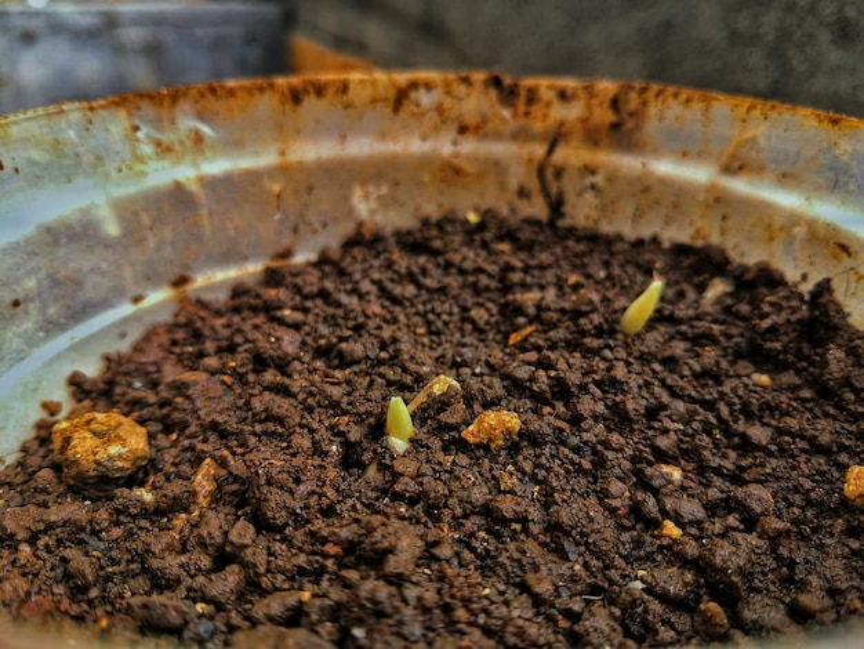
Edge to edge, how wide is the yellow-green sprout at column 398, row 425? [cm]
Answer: 0.6
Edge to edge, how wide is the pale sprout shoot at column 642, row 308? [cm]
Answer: 0.5
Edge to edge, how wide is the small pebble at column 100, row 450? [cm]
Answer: 1.9
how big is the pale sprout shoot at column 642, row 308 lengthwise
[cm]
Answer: 1.5
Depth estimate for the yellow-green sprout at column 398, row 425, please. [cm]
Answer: 17.9
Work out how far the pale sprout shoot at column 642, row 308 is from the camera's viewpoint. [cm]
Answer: 20.3
